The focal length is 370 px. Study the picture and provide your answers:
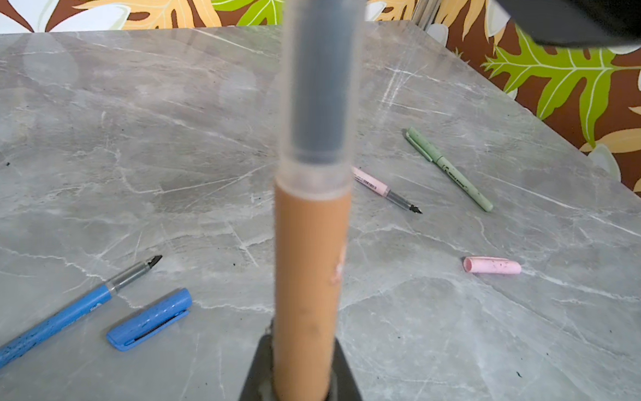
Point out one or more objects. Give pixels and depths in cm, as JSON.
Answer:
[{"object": "pink pen", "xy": [381, 190], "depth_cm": 41.6}, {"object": "brown pen", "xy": [307, 280], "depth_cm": 5.9}, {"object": "blue pen", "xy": [46, 325], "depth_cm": 24.5}, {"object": "pink cap", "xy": [491, 265], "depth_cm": 38.6}, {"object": "blue cap", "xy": [149, 318], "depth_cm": 26.3}, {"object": "pale green pen", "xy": [449, 169], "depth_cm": 46.9}]

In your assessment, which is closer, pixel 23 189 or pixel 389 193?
pixel 23 189

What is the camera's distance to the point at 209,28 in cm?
55.0

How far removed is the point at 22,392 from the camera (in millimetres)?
228

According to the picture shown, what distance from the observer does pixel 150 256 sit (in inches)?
11.87

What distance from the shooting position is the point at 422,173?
0.464 metres

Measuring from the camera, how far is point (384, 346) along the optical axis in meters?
0.313

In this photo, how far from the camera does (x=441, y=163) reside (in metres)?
0.474

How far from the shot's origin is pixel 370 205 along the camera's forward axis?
0.406 metres

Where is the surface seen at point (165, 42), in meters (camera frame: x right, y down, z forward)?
(-0.225, -0.214, 0.497)

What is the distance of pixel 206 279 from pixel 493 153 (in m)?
0.423

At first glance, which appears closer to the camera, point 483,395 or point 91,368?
point 91,368

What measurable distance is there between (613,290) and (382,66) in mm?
413

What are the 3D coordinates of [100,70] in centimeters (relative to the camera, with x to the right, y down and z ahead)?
(-27.2, -15.0, 42.1)

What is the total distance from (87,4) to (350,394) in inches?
22.13

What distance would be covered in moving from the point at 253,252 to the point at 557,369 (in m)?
0.276

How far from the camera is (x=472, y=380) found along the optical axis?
1.043ft
